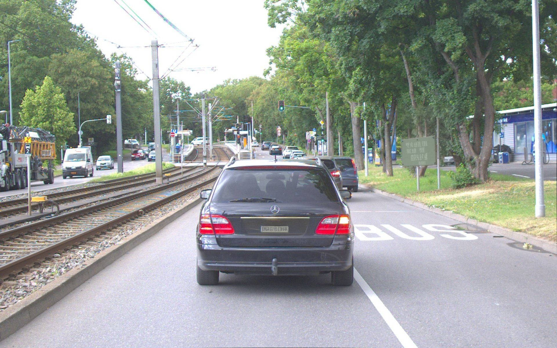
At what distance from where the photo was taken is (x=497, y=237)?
18.7 metres

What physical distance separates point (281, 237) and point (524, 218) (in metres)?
11.2

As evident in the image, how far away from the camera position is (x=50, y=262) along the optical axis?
44.6ft

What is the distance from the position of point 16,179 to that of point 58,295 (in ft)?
140

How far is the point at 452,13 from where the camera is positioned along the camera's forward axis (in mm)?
33600

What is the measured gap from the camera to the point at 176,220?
71.8 feet

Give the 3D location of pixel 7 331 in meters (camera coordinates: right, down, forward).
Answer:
(-2.17, 1.29, 8.02)

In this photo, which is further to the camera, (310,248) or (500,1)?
(500,1)

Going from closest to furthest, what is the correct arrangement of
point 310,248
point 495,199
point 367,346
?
point 367,346, point 310,248, point 495,199

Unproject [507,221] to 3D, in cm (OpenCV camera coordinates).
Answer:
(471, 102, 2024)

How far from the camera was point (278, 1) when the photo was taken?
216 ft

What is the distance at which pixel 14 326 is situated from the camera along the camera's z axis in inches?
326

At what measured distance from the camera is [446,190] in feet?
107

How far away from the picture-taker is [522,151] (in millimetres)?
78915

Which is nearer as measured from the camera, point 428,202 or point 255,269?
point 255,269

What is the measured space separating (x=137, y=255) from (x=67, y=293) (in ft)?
15.3

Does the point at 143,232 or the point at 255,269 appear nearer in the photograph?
the point at 255,269

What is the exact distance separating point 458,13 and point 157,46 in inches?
881

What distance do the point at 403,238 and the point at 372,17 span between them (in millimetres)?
15453

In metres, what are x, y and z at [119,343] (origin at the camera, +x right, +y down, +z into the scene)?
(-1.28, 1.40, 8.07)

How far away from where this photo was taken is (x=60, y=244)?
17.1 m

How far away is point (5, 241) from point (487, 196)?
51.3 feet

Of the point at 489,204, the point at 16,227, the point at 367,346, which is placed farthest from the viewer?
the point at 489,204
